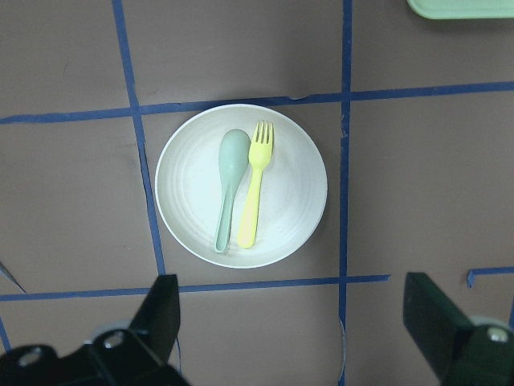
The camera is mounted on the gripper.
<question>What is the current distance between the fingertips and the plate at (189, 194)?
(A) 169.9 cm
(B) 97.7 cm
(C) 56.2 cm
(D) 32.3 cm</question>
<answer>D</answer>
